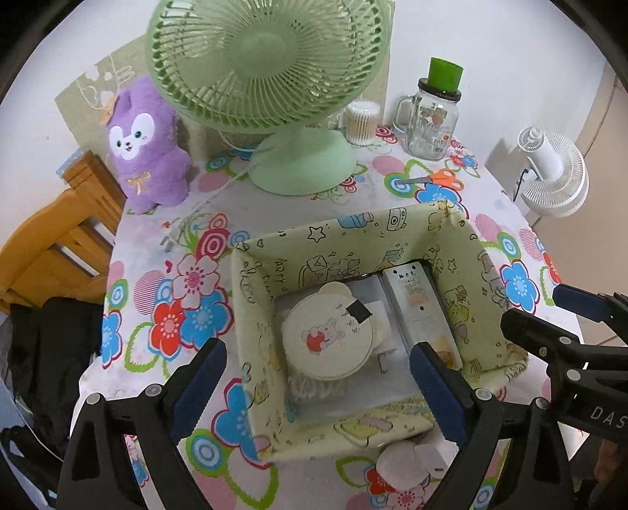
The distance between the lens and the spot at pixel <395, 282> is 0.228 metres.
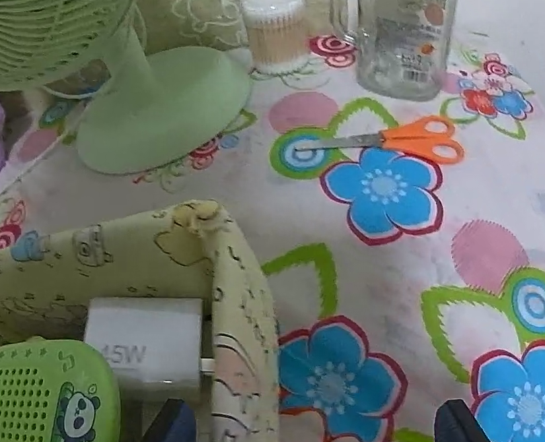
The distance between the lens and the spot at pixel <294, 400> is 0.200 metres.
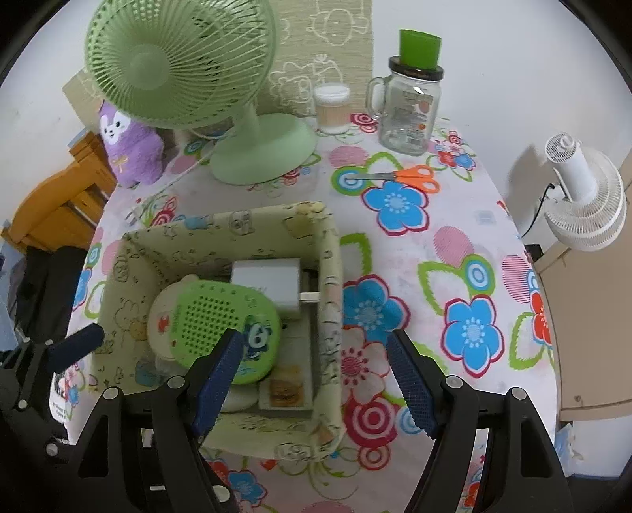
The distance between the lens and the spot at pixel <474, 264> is 0.233 metres.
